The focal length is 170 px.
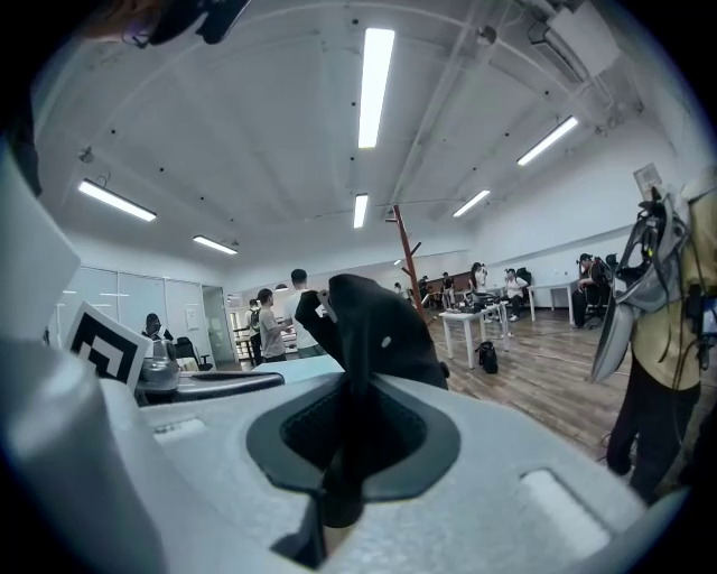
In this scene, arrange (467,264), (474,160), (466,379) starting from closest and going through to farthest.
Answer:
(466,379) → (474,160) → (467,264)

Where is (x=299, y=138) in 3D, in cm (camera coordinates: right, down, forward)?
(-86.7, -215.2, 192.7)

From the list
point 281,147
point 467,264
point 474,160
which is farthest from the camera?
point 467,264

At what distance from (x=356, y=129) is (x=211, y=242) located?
10.351 feet

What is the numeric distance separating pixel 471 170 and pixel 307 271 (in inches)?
180.12

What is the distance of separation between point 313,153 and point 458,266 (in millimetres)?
5680

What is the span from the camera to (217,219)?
3.146 m

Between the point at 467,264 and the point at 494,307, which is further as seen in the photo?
the point at 467,264

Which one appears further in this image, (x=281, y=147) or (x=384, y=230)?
(x=384, y=230)

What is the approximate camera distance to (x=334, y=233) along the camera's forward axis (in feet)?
14.803

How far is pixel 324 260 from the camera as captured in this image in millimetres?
4478

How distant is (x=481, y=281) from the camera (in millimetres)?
3446

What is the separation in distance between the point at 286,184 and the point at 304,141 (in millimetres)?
1012

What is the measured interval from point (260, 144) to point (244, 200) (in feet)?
4.702

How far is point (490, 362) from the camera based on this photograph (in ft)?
5.429

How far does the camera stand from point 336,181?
2995 mm

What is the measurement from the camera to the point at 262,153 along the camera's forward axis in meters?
1.996

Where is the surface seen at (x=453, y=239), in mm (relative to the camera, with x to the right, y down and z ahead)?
(2928, -1445, 4767)

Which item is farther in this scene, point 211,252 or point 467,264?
point 467,264

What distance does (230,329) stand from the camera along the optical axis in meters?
4.079

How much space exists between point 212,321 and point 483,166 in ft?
24.192

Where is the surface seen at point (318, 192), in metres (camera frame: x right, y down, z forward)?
(-0.848, -1.965, 3.234)

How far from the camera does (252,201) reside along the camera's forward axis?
299.6cm
